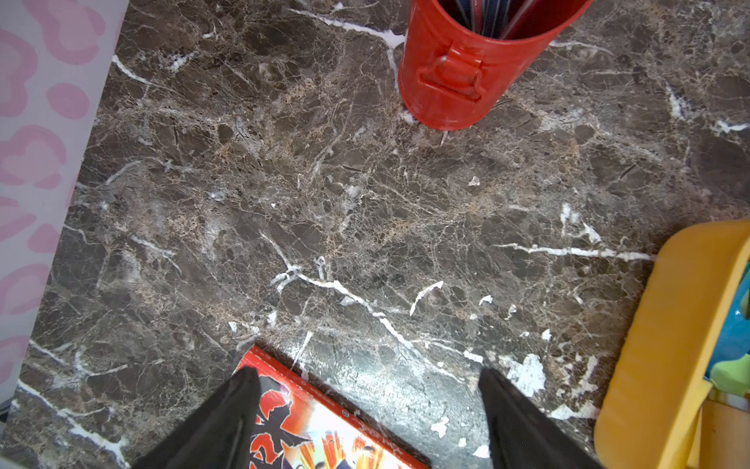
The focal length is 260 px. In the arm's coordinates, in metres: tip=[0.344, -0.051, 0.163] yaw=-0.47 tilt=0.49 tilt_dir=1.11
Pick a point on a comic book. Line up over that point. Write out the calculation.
Comic book: pixel (308, 434)
Going straight down, the gripper lands at: (369, 294)
Gap right in the image ~ -0.054 m
Gap up in the image ~ -0.115 m
Image right, in the arm's axes = (cos(yaw), sin(yaw)) = (cos(-0.47), sin(-0.47)) = (0.892, -0.453)
Image up, in the arm's axes = (-sin(yaw), cos(yaw)) = (0.453, 0.892)
Move = gap right * image right + gap up * image up = -0.054 * (0.892, -0.453) + (-0.115) * (0.453, 0.892) = (-0.100, -0.078) m
New position = tip + move = (0.344, -0.051) + (-0.100, -0.078) = (0.244, -0.129) m
Distance to move = sqrt((-0.100)**2 + (-0.078)**2) = 0.127 m
Already lined up (within 0.02 m)? 0.127 >= 0.02, so no
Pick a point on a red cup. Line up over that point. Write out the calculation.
Red cup: pixel (459, 69)
Going straight down, the gripper lands at: (369, 294)
Gap right in the image ~ 0.051 m
Gap up in the image ~ 0.135 m
Image right, in the arm's axes = (cos(yaw), sin(yaw)) = (cos(-0.47), sin(-0.47)) = (0.892, -0.453)
Image up, in the arm's axes = (-sin(yaw), cos(yaw)) = (0.453, 0.892)
Move = gap right * image right + gap up * image up = 0.051 * (0.892, -0.453) + 0.135 * (0.453, 0.892) = (0.107, 0.097) m
New position = tip + move = (0.344, -0.051) + (0.107, 0.097) = (0.451, 0.046) m
Distance to move = sqrt(0.107**2 + 0.097**2) = 0.144 m
Already lined up (within 0.02 m)? 0.144 >= 0.02, so no
